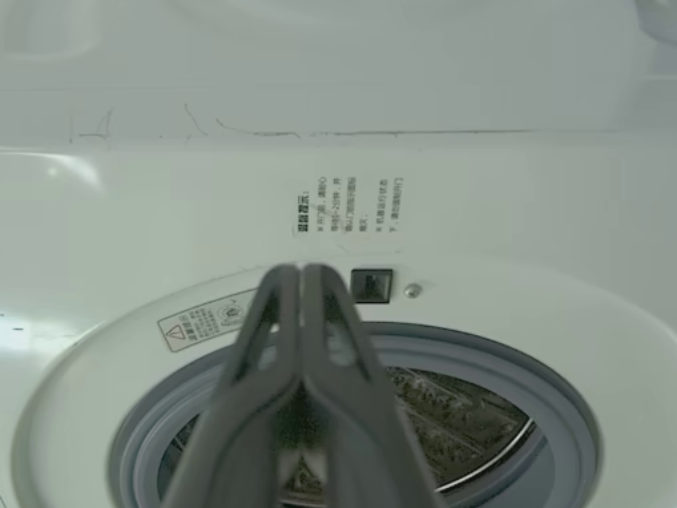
Comparing the surface at (476,120) with the surface at (233,25), the nearer to the camera is the surface at (476,120).
The surface at (476,234) and the surface at (490,466) are 36.9 centimetres apart.
Between the surface at (241,254) and the surface at (490,466), the one that lies farther from the camera is the surface at (490,466).
The distance from the camera to the surface at (476,234) comes out to 31.2 centimetres.
The distance from the camera to the surface at (37,306) is 32.7 centimetres.
In this image, the depth of the surface at (561,141) is roughly 28.6 centimetres.
A string stretched from the surface at (233,25) to the surface at (241,254) would measure 15.8 centimetres.
